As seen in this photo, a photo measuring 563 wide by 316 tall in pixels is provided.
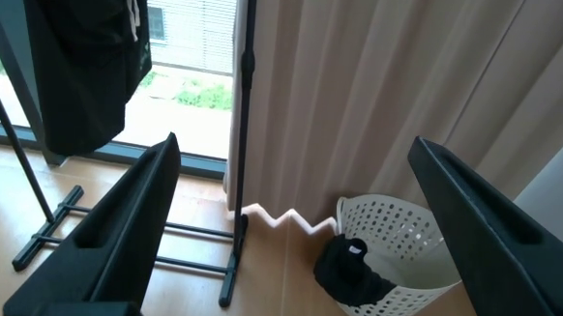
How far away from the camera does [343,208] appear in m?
1.078

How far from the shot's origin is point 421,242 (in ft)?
3.802

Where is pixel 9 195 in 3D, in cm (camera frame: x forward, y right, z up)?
(124.4, -113.2, -15.7)

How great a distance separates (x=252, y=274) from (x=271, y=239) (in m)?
0.183

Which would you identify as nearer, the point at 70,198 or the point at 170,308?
the point at 170,308

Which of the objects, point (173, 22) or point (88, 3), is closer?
point (88, 3)

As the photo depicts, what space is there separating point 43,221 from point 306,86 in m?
1.133

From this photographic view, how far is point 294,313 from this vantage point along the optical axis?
108.0 centimetres

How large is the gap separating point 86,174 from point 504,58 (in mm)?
1632

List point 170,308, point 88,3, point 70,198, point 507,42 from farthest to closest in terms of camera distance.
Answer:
point 70,198
point 170,308
point 507,42
point 88,3

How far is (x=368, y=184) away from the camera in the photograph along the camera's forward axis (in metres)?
1.170

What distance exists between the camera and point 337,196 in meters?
1.283

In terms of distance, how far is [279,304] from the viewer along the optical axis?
1094mm

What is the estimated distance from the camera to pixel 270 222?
1.367 meters

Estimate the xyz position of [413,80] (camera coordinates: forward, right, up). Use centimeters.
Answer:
(92.7, 38.7, 22.7)

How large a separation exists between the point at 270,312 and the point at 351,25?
95.2 centimetres

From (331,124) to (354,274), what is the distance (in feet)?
1.578

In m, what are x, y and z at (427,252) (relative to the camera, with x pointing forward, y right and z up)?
(1.140, 0.528, -0.345)

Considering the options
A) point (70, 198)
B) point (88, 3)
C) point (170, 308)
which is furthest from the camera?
point (70, 198)

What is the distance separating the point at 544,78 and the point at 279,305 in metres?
1.080

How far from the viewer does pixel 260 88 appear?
102.5cm

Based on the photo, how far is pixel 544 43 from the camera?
84.6 centimetres
